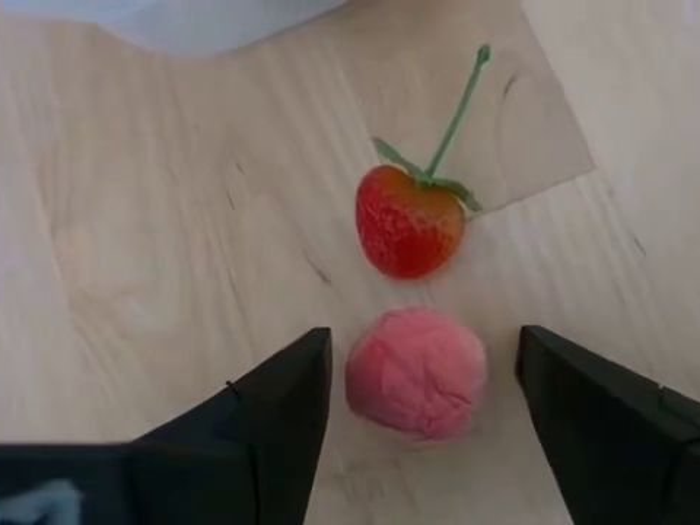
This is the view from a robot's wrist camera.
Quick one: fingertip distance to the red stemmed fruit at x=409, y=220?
Around 3.0 centimetres.

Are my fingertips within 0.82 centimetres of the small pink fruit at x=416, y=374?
No.

